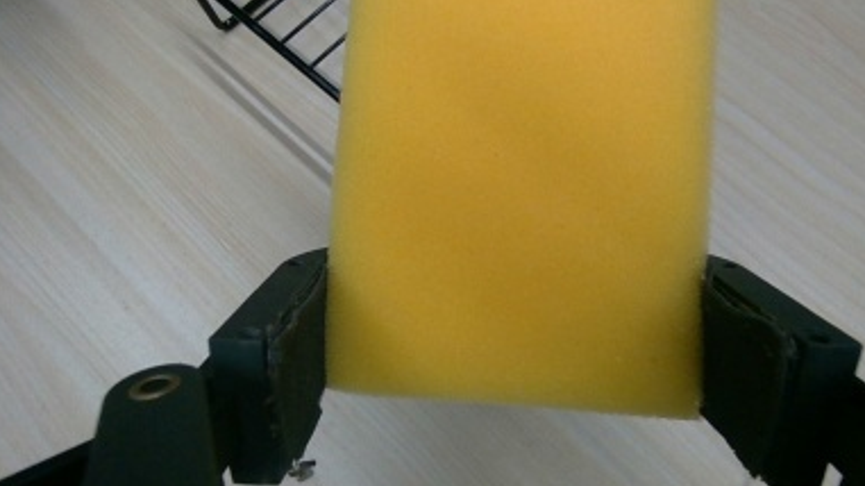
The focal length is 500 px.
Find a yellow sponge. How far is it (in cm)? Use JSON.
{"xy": [523, 178], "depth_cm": 8.7}
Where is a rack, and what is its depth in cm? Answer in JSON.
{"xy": [298, 21], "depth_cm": 25.2}
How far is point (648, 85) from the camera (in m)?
0.09
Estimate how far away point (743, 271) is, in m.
0.09
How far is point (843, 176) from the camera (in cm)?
23.7
